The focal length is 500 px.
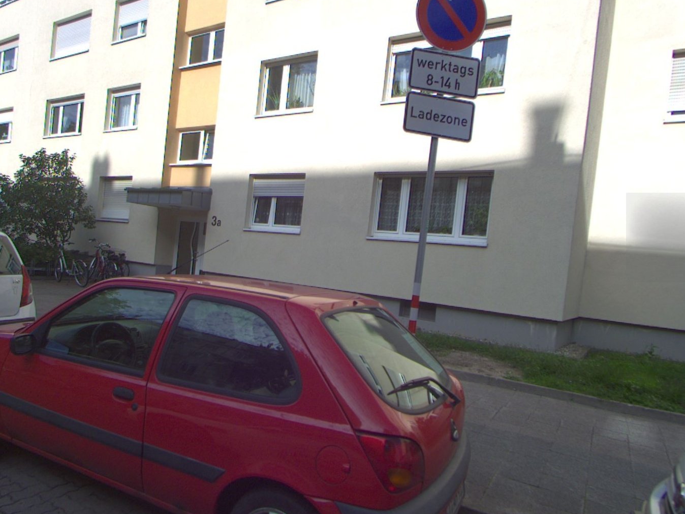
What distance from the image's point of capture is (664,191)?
34.8 ft

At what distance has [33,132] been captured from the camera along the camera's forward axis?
18.1 metres

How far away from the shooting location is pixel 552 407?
6067 millimetres

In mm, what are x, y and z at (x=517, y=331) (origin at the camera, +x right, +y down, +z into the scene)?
(3148, 1309, 9432)

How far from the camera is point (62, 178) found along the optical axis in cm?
1465

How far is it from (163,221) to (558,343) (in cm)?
1080

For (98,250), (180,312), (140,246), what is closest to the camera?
(180,312)

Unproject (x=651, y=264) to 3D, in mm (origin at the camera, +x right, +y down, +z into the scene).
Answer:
(6188, 151, 10787)

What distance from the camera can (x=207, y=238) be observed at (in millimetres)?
13252

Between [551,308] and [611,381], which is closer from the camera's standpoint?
[611,381]

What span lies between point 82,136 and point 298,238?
31.9 ft

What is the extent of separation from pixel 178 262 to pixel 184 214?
1479 millimetres

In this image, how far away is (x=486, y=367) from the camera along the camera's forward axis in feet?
25.1

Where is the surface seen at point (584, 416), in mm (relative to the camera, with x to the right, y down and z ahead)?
(2705, 1736, 5867)

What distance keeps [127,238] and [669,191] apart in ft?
45.1

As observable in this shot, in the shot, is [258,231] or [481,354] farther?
[258,231]

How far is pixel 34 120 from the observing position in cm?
1818

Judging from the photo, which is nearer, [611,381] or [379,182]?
[611,381]

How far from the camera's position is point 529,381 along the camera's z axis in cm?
703

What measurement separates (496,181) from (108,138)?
12274 mm

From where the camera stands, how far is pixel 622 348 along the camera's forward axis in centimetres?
1081

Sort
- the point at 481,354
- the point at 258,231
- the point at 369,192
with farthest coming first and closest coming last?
the point at 258,231 > the point at 369,192 > the point at 481,354

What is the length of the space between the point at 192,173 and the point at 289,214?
356 centimetres
